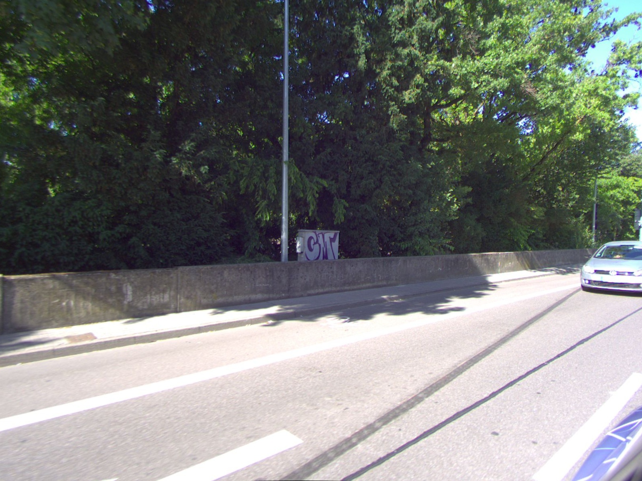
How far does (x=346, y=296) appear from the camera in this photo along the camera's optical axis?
923cm

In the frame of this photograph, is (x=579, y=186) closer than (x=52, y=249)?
No

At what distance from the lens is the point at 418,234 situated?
12954mm

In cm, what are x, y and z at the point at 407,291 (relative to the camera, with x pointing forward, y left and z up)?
(1042, -221, -125)

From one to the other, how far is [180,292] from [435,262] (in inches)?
336

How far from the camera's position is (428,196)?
13426mm

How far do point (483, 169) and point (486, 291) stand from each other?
940cm

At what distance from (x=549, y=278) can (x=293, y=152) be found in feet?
35.4

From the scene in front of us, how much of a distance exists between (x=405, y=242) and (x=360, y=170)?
3360 mm

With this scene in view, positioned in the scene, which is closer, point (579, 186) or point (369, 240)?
point (369, 240)

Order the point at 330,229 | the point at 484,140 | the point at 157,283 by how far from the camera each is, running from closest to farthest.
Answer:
the point at 157,283 → the point at 330,229 → the point at 484,140

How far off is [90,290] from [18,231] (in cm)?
187

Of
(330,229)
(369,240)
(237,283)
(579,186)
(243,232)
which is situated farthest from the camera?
(579,186)

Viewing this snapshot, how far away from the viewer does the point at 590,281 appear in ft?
38.3

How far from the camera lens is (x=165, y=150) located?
28.4 ft

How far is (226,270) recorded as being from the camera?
7.70m

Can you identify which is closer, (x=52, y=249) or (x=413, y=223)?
(x=52, y=249)

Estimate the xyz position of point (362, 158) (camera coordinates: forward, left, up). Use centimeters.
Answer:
(1161, -120, 230)

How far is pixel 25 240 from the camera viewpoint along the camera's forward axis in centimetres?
671

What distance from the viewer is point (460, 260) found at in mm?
13988

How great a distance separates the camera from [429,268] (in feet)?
41.5

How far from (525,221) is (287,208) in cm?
1583

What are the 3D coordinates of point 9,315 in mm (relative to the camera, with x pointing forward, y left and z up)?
(5378, 4360, -1013)
